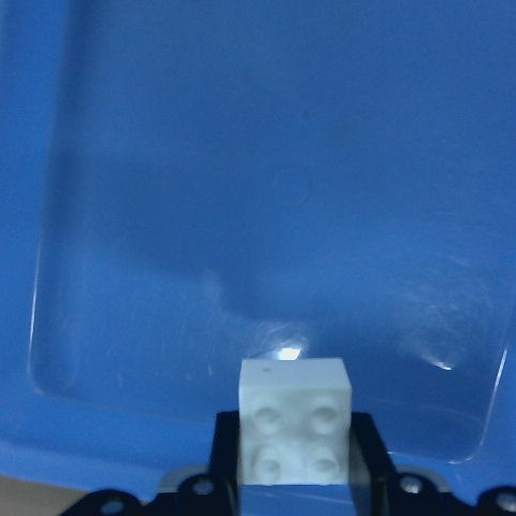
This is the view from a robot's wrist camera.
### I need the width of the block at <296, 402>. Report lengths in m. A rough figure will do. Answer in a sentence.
The block at <296, 402> is roughly 0.03 m across.

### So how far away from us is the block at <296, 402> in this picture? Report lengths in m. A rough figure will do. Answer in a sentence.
Relative to the camera, the block at <296, 402> sits at a depth of 0.14 m.

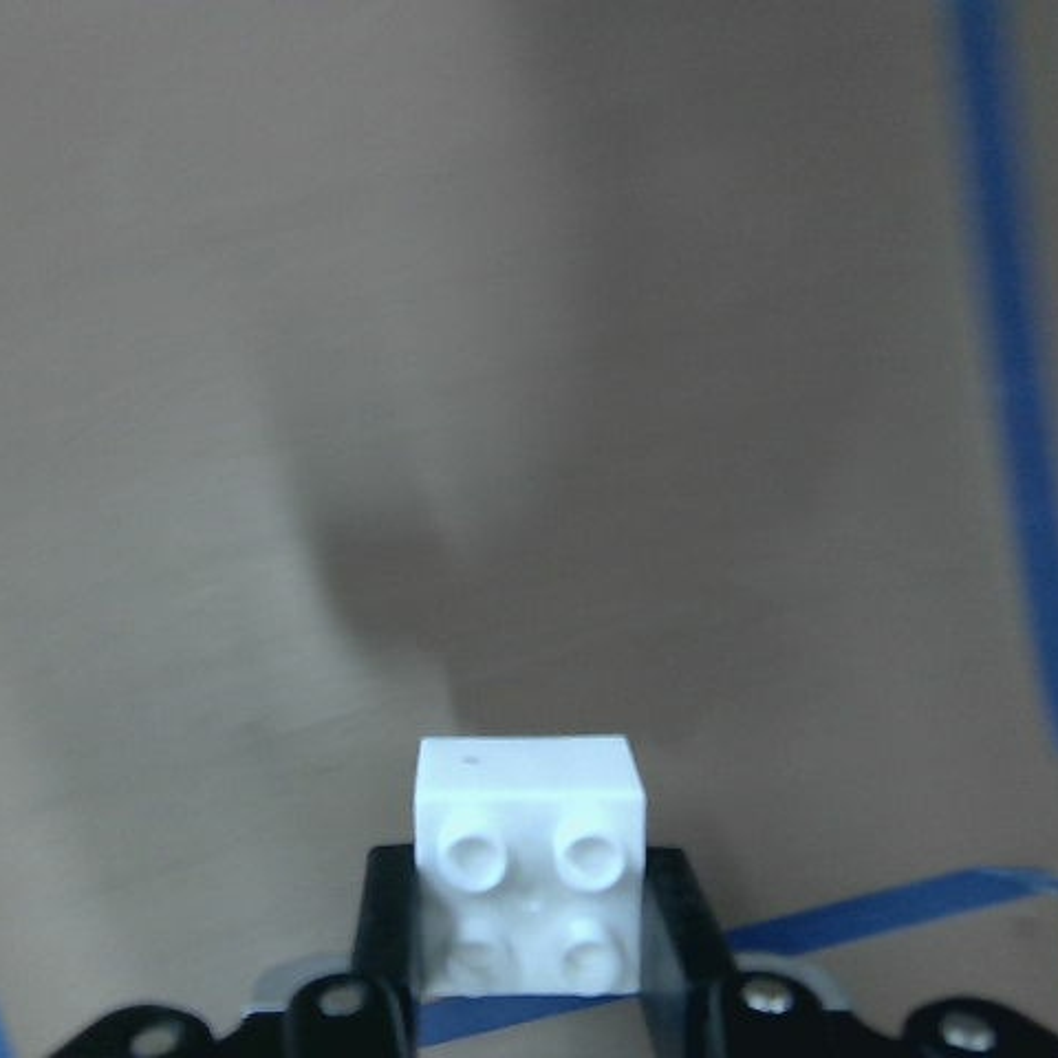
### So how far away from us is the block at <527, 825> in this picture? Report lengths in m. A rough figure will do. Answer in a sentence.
Relative to the camera, the block at <527, 825> sits at a depth of 0.14 m.

